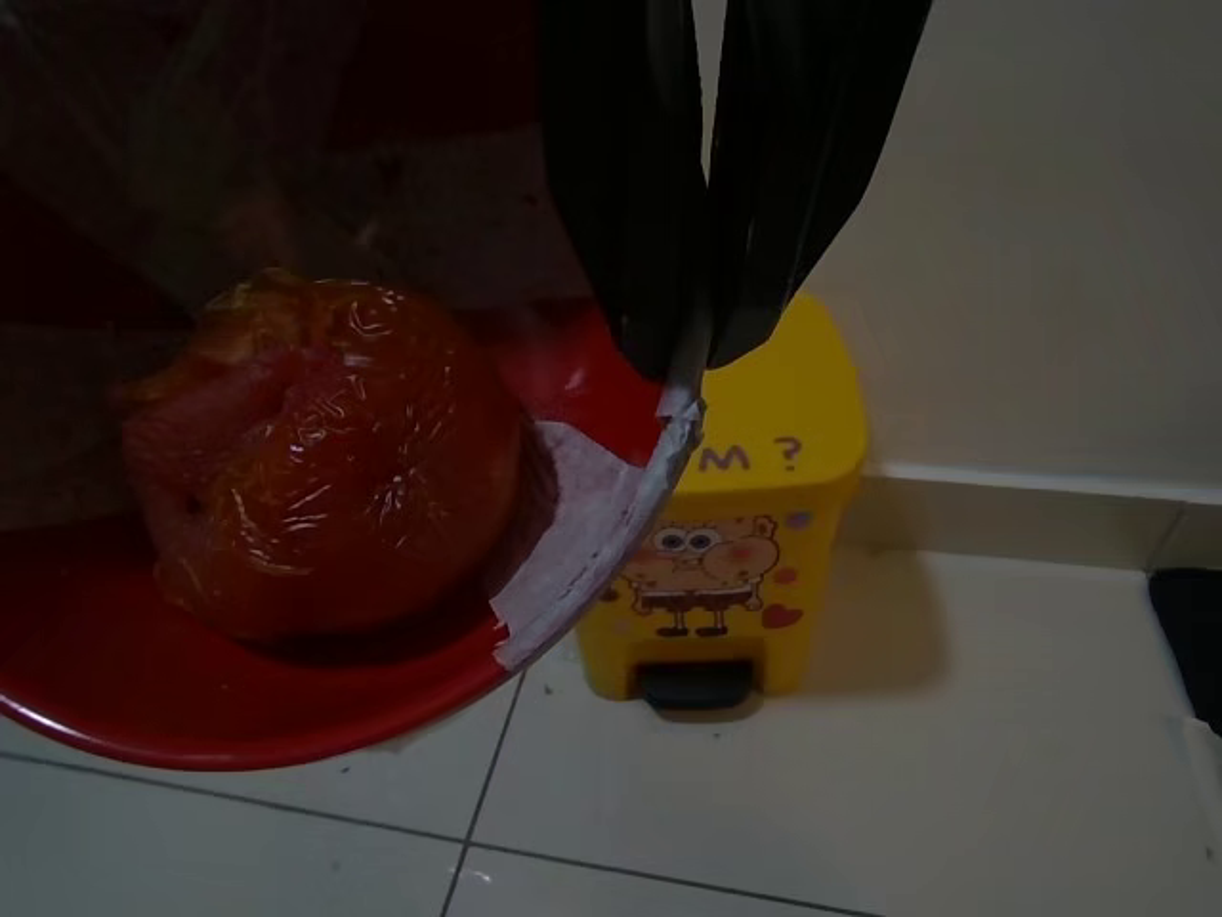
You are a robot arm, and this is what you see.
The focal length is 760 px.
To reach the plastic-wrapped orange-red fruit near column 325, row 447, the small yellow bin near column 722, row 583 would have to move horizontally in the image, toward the left.
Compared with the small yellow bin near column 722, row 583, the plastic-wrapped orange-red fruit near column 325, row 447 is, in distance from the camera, closer.
